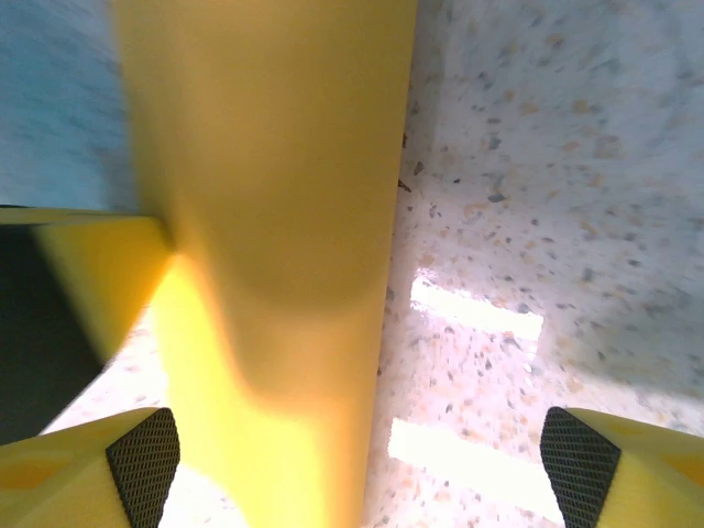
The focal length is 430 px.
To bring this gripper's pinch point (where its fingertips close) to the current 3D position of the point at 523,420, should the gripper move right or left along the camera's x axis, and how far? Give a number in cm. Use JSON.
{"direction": "right", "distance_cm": 4.4}

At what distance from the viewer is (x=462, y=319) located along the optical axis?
109 mm

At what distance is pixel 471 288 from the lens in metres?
0.104

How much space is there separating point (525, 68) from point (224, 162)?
7.2 centimetres

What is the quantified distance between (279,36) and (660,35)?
72mm

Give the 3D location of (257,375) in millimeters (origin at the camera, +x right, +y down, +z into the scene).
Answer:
(-28, 31, 125)

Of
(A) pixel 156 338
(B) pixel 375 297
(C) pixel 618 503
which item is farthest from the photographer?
(A) pixel 156 338

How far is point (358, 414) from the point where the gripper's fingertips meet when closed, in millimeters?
33

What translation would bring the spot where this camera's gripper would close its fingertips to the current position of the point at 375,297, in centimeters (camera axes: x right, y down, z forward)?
(0.4, -2.7, 1.8)

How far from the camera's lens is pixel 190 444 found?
168mm

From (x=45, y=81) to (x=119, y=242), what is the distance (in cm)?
5.9

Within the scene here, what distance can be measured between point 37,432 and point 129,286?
0.037 m

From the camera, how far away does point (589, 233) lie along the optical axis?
0.297ft

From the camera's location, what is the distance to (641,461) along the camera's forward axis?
2.51 inches

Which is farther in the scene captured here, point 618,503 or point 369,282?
point 369,282

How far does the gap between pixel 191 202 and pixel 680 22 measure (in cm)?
11.3

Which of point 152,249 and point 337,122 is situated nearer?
point 337,122

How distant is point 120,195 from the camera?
0.130 m

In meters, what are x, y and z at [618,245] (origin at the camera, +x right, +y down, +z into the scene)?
(0.056, -0.005, 0.090)

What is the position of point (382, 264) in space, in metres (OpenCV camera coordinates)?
(0.007, -0.001, 0.107)

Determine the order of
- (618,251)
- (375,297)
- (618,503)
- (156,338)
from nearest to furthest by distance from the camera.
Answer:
(618,503), (618,251), (375,297), (156,338)

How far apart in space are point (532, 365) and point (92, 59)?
14.0 cm

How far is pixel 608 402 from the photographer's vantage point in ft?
0.341

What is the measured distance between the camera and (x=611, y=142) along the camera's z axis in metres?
0.083

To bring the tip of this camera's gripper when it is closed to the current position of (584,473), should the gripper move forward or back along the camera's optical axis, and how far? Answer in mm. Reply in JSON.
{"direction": "back", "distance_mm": 17}

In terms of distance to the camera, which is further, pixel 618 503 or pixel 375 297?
pixel 375 297

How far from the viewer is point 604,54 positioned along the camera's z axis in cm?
7.8
